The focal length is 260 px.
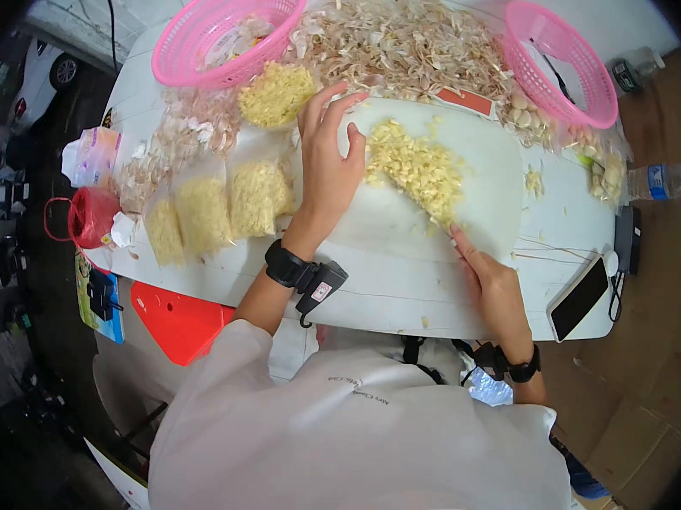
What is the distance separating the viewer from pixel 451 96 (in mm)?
290

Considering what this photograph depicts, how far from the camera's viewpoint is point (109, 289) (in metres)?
0.671

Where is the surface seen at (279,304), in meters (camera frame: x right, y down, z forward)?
(-0.074, 0.061, 0.311)

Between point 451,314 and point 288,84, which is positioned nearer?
point 288,84

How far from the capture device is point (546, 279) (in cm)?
31.3

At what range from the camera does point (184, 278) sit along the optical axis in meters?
0.357

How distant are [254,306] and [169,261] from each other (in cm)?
15.3

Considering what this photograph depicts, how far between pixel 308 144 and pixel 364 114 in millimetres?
123

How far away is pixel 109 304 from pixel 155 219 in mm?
773

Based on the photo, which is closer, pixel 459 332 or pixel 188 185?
pixel 188 185

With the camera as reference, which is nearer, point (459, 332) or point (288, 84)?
point (288, 84)

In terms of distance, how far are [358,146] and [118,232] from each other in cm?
41.5

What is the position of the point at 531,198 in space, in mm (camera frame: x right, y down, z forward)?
(282, -84, 304)

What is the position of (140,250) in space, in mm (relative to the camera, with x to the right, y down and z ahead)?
(-350, -7, 359)

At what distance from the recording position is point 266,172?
29.8 cm

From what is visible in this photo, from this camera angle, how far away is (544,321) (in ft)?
1.039

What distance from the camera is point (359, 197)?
0.320m

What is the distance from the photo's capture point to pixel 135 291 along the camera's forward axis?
61.5 cm

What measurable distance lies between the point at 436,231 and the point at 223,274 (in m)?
0.300

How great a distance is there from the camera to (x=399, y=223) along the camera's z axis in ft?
1.046

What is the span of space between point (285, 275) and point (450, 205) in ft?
0.726
